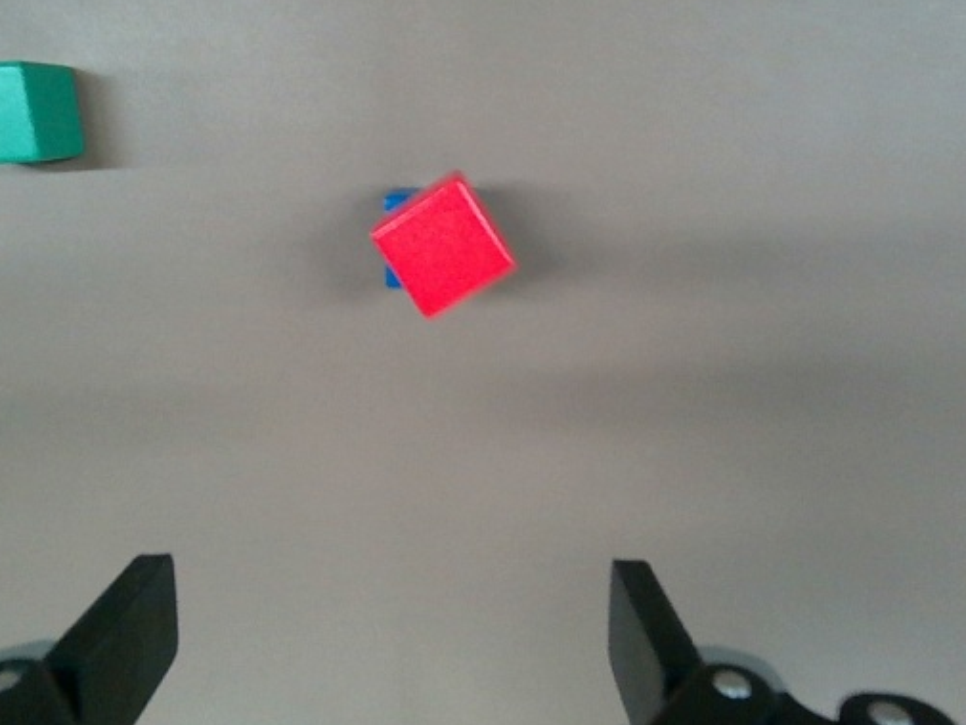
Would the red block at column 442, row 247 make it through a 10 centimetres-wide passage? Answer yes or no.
yes
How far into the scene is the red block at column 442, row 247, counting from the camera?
I'd estimate 34.1 centimetres.
